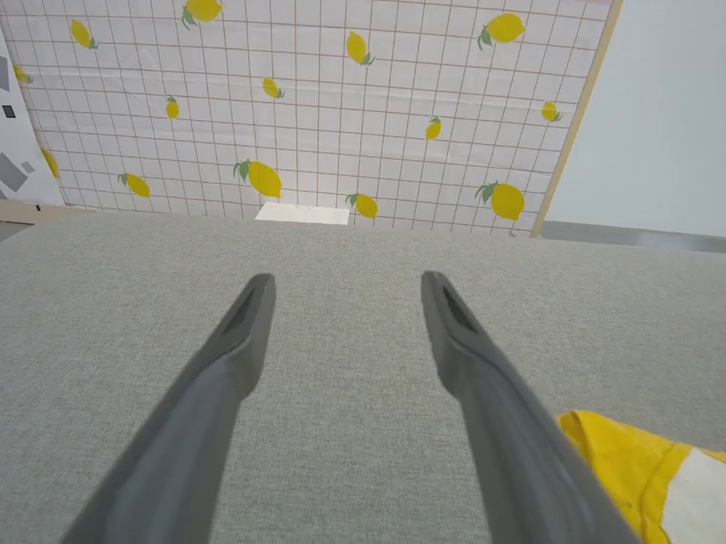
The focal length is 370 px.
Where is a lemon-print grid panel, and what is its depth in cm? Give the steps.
Position in the image: (305, 99)
Opposite edges: (31, 118), (581, 118)
Size in the image = 581 - 31 = 550 px
Actual size ≈ 127.3 cm
Distance from the camera = focal length * actual size / size in the image = 370 * 127.3 / 550 = 85.6 cm
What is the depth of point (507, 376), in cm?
7.1
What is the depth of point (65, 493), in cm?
16.8
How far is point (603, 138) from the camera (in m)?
0.91
